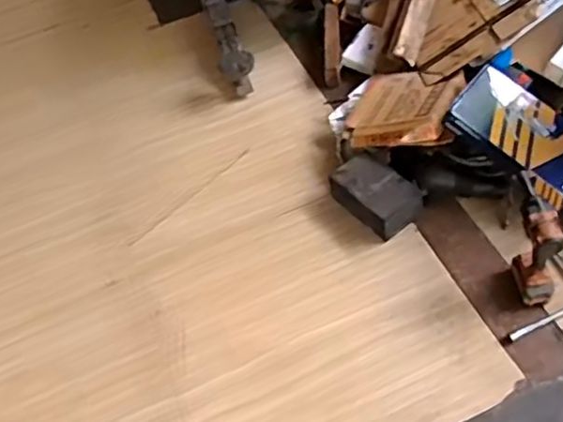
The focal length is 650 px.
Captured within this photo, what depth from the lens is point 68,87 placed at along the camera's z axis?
255.7 centimetres

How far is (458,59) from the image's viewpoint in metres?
1.913

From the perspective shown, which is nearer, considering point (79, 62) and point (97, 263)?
point (97, 263)

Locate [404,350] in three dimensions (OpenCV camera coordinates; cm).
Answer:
(30.1, 34.0, 157.5)

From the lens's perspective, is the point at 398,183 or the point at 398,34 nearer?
the point at 398,183

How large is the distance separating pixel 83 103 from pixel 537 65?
5.318ft

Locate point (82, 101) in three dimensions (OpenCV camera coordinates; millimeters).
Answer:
(-753, -414, 2504)

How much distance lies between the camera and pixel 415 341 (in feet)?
5.187

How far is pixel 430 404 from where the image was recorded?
1.529 m

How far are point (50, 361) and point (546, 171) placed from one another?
135.0 centimetres

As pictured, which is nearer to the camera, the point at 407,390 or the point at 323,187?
the point at 407,390

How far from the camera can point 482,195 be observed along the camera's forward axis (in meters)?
1.850

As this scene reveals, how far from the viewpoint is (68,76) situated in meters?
2.573

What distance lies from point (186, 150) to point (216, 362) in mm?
720

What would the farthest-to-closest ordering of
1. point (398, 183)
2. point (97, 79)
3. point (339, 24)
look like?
point (97, 79) → point (339, 24) → point (398, 183)

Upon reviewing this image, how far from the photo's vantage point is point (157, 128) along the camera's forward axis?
2.166 meters

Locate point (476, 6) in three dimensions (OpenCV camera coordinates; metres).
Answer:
(0.604, -0.636, 1.994)

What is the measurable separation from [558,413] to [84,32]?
2202 millimetres

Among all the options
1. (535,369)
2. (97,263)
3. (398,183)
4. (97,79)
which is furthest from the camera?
(97,79)

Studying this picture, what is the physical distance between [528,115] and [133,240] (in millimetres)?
1190

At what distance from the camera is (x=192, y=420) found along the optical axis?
155.8 cm

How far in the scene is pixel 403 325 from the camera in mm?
1596

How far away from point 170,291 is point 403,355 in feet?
2.151
